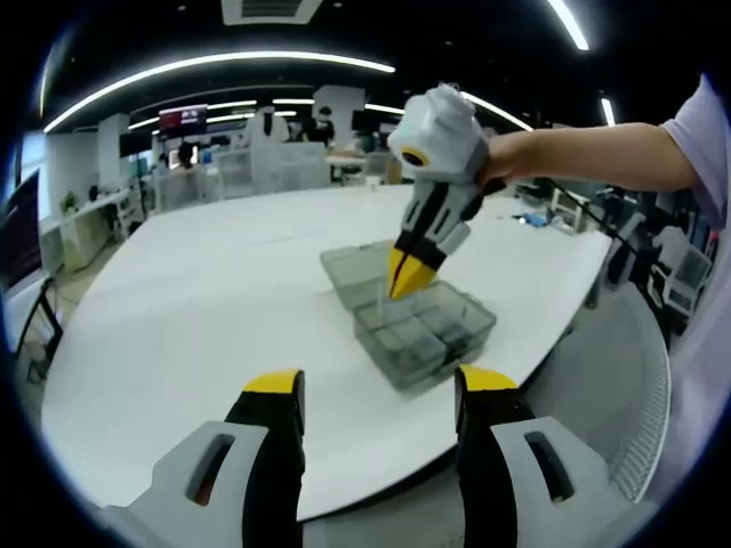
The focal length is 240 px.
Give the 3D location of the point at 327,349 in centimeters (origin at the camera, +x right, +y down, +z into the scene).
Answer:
(-6.1, 10.8, 29.4)

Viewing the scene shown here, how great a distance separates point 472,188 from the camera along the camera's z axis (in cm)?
19.8

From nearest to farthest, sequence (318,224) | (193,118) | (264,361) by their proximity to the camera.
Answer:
(264,361), (318,224), (193,118)

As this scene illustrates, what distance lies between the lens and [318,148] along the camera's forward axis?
1306mm

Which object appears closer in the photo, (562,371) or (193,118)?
(562,371)

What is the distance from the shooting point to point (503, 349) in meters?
0.302

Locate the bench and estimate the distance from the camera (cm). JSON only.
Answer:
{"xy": [171, 331], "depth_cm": 26.8}

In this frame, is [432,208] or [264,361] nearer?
[432,208]

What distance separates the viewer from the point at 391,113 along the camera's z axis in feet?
15.461

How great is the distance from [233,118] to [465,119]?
5.984 meters

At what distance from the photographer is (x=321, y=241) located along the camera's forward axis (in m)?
0.598

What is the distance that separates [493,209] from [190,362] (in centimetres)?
131.2

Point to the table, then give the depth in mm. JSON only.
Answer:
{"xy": [206, 308], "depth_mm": 330}

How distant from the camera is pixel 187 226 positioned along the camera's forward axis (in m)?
0.669

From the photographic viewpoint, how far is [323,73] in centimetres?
397.9

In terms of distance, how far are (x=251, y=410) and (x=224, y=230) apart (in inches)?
28.82

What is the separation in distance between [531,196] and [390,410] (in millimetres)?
2000

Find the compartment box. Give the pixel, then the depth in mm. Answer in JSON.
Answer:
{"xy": [417, 331], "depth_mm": 330}

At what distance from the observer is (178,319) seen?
0.966 feet

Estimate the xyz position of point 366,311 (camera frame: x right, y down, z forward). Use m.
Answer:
(-0.011, 0.059, 0.309)
